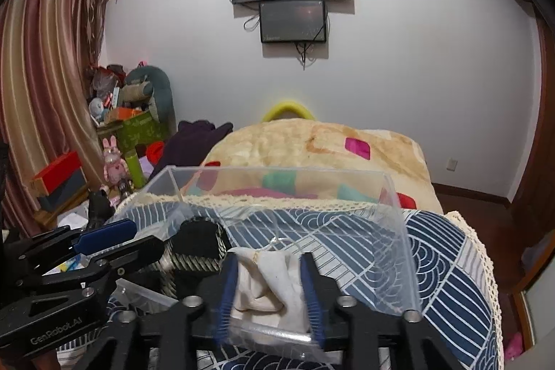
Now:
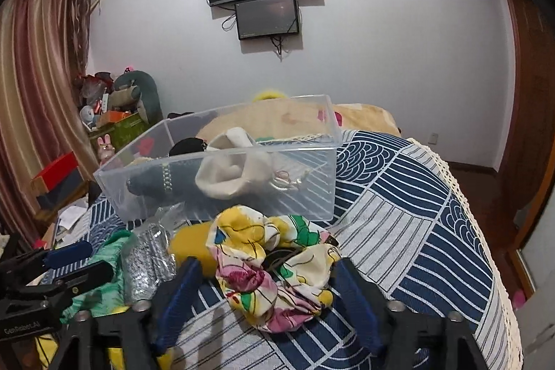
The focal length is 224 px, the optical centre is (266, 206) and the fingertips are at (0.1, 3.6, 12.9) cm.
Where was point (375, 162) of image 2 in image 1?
[430, 280]
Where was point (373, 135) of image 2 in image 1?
[426, 227]
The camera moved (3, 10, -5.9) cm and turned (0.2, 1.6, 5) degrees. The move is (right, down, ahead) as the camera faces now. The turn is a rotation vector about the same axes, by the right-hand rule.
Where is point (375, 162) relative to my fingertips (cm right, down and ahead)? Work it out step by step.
Same point in image 1: (430, 280)
Lens distortion: too large to triangulate
Depth ≈ 21.4 cm
Right of the camera ≈ 11.6 cm
Down from the camera ≈ -4.7 cm
Offset = (right, down, depth) - fingertips = (11.6, -4.7, 21.4) - (0.1, 3.6, 12.9) = (11.5, -8.3, 8.5) cm
Is that point where the fingertips would close? no
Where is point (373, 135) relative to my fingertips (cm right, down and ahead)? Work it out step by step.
Same point in image 1: (426, 227)
Lens distortion: too large to triangulate
Depth ≈ 25.4 cm
Right of the camera ≈ 13.7 cm
Down from the camera ≈ -9.1 cm
Offset = (right, down, depth) - fingertips = (13.7, -9.1, 25.4) - (0.1, 3.6, 12.9) = (13.6, -12.7, 12.5) cm
Is that point where the fingertips would close? no
